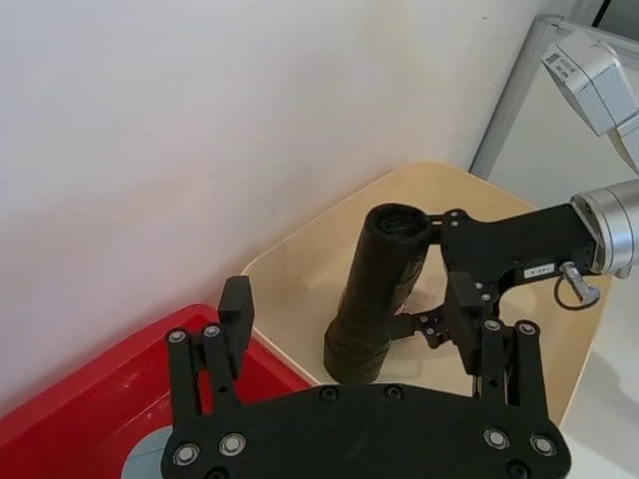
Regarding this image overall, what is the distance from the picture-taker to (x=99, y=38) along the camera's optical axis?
198 millimetres

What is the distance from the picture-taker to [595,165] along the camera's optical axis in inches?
30.67

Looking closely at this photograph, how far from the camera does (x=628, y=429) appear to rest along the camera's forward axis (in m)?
0.46

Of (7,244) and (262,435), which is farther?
(7,244)

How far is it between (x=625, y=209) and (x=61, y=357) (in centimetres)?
35.9

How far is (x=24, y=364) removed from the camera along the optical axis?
24.7 centimetres

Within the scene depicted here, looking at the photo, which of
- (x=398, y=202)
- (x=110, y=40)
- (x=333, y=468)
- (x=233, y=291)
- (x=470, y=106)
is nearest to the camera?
(x=333, y=468)

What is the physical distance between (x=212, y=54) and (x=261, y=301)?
20.9 cm

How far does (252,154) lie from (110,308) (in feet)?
0.45

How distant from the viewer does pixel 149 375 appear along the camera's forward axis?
314 millimetres

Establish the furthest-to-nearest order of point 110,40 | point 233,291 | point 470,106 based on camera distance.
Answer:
point 470,106 → point 110,40 → point 233,291

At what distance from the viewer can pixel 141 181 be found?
0.26 meters

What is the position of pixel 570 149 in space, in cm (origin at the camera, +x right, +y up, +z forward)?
(45.1, 16.2, 79.7)

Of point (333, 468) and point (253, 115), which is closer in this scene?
point (333, 468)

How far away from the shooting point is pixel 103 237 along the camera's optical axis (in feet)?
0.83

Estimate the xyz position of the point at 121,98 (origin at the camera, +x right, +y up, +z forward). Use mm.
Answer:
(-95, 67, 221)

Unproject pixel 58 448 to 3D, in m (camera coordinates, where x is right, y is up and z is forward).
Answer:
(-0.156, -0.125, 0.273)

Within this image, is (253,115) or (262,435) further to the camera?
(253,115)

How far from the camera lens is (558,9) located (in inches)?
32.00

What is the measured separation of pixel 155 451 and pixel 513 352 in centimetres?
18.7

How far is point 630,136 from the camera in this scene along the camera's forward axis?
241mm

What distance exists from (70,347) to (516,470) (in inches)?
10.14

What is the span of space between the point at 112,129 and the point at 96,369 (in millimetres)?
146
